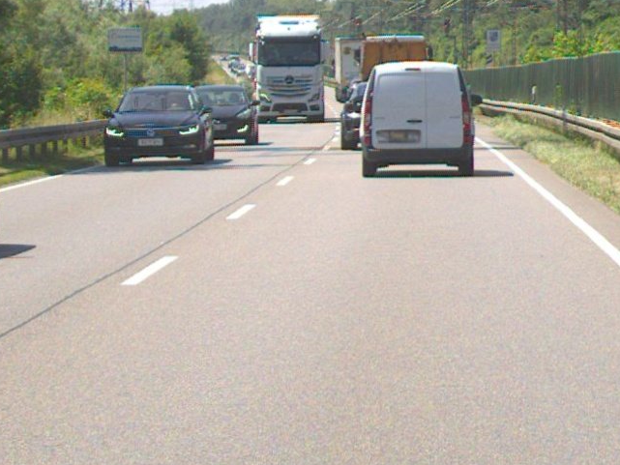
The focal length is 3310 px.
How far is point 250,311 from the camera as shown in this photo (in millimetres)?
20956

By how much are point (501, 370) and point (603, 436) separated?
286cm

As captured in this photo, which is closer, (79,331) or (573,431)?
(573,431)

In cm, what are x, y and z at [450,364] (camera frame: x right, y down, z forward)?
(71, 67, 1696)

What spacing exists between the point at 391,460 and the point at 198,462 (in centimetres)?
75

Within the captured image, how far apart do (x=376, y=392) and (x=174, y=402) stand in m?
0.97

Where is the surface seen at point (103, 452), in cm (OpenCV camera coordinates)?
(-81, 86, 1320)

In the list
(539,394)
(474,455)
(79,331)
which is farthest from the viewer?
(79,331)

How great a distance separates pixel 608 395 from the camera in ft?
50.5

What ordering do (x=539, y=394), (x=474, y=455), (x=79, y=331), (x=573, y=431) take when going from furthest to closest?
(x=79, y=331) > (x=539, y=394) > (x=573, y=431) > (x=474, y=455)

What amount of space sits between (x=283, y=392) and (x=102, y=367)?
1.72m

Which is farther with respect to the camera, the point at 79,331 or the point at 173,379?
the point at 79,331

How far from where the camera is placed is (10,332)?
1937 centimetres

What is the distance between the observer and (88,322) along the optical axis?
66.4 ft

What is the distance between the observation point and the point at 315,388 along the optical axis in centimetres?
1572

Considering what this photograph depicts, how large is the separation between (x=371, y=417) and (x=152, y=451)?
1.57 m

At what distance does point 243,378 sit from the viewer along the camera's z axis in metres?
16.4

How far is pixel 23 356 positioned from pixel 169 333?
1.56 meters

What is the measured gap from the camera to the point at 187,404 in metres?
15.1

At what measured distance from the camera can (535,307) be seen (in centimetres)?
2091

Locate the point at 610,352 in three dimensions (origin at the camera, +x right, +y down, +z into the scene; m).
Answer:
(1.59, 0.63, 17.54)

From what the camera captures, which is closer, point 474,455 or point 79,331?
point 474,455

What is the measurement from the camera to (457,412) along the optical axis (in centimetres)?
1459
